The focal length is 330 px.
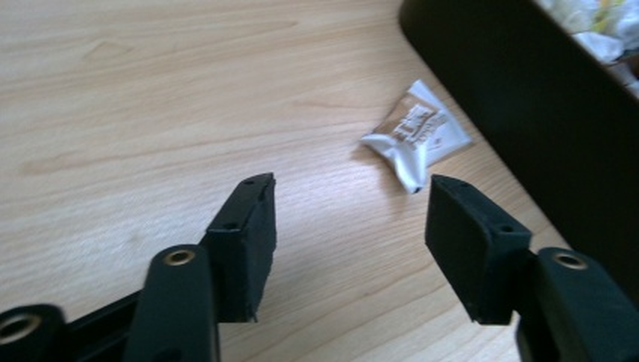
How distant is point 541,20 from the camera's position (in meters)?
0.14

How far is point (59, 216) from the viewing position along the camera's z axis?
12.5cm

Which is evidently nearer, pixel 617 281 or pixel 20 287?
pixel 20 287

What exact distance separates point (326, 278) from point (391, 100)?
0.10 m

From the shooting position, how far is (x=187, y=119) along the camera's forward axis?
15.3 cm

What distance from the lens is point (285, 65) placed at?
180mm

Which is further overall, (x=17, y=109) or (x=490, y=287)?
(x=17, y=109)

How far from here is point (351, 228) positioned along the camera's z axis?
5.69 inches

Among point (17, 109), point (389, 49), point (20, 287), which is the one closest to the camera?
point (20, 287)

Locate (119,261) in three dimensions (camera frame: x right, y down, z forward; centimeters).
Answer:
(-7.5, 3.0, 12.1)

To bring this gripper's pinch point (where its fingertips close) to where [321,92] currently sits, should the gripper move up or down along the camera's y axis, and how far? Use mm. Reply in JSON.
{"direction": "up", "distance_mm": 55}

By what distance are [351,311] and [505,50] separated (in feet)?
0.46

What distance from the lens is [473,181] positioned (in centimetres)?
16.8

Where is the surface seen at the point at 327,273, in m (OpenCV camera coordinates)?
(0.003, 0.038, 0.134)

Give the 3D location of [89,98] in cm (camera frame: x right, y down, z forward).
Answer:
(-10.6, -3.8, 14.9)

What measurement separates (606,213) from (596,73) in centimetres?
6.0

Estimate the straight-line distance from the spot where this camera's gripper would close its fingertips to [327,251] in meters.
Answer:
0.03

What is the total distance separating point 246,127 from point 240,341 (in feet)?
0.30

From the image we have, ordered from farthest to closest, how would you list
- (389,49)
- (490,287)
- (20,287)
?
(389,49)
(20,287)
(490,287)

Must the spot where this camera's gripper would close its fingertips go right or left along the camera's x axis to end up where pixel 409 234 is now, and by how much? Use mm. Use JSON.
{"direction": "right", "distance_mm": 31}

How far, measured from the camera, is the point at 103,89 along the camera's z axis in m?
0.15

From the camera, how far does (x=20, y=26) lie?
0.16m

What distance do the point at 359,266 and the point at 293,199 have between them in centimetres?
4.0

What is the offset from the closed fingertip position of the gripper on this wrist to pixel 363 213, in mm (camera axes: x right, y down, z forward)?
(11, 7, 35)

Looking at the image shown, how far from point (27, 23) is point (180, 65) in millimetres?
76

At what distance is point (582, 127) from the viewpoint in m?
0.14

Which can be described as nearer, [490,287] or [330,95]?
[490,287]
